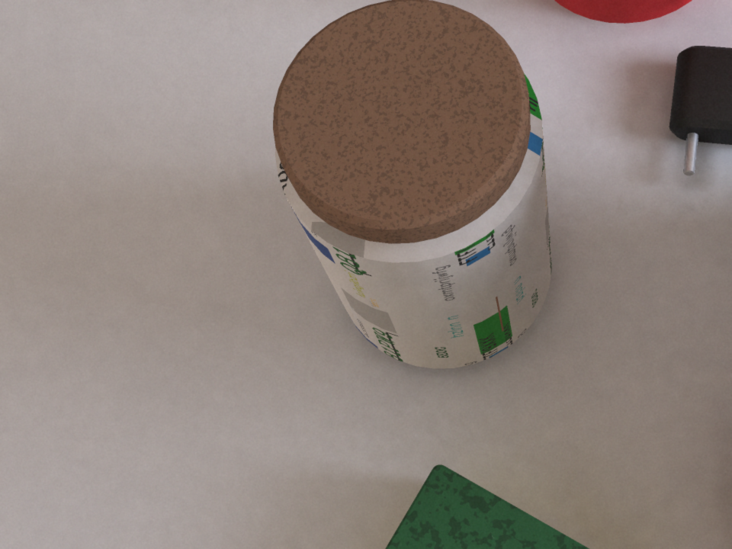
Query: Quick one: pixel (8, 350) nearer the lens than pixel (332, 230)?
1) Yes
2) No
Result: 2)
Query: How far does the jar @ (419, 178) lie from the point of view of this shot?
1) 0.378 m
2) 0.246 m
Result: 1)
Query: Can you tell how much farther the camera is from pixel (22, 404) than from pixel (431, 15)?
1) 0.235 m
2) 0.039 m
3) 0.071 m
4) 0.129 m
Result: 4)
